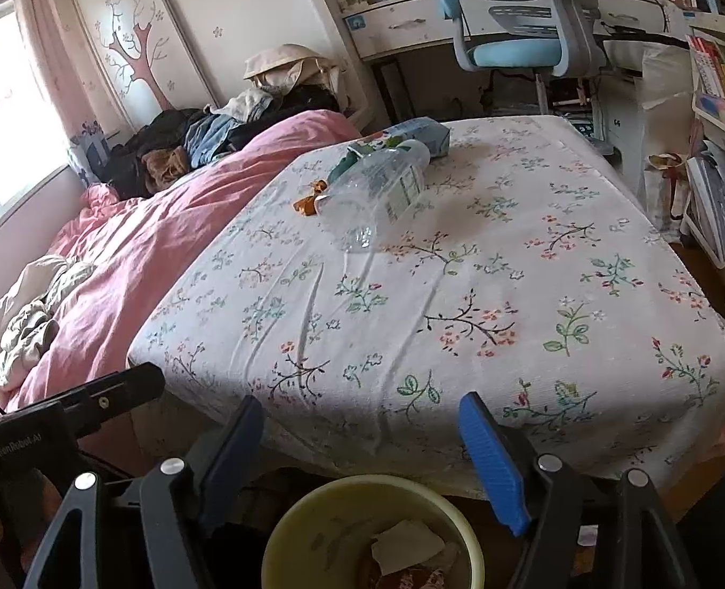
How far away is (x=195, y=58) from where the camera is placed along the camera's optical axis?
103.2cm

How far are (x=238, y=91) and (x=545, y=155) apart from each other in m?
1.322

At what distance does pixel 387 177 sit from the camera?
0.850 feet

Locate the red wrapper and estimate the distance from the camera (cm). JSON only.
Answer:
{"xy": [409, 588], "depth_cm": 32.2}

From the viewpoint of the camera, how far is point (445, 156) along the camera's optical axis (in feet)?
1.254

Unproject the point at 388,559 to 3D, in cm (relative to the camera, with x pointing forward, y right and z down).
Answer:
(35.9, 3.8, 38.0)

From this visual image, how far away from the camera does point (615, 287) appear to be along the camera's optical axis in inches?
5.94

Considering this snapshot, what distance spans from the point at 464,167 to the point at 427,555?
0.512m

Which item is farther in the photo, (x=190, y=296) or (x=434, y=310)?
(x=190, y=296)

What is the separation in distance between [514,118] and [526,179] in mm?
242

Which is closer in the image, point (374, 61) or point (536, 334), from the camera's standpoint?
point (536, 334)

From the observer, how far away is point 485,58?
660mm

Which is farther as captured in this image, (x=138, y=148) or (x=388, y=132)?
(x=138, y=148)

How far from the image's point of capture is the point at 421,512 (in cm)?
34.0

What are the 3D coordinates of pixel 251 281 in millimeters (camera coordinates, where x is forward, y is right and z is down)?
(297, -104, -13)

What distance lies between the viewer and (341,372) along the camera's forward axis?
0.179 metres

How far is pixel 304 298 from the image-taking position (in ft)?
0.812

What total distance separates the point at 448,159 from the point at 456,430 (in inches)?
12.94
